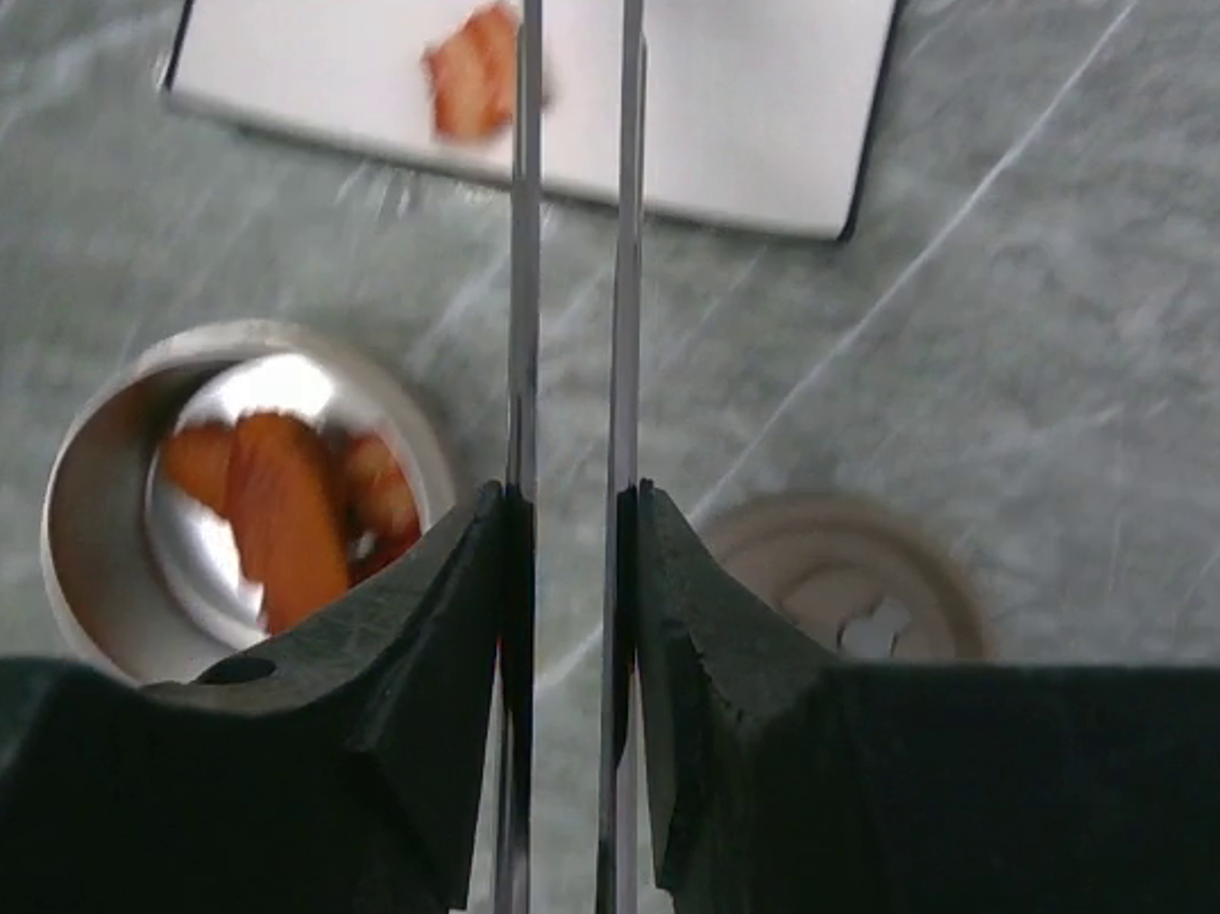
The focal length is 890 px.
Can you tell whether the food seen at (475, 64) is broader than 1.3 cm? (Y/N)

Y.

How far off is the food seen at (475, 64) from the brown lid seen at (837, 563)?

~19.1 cm

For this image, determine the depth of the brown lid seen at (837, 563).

Looks like 28.4 cm.

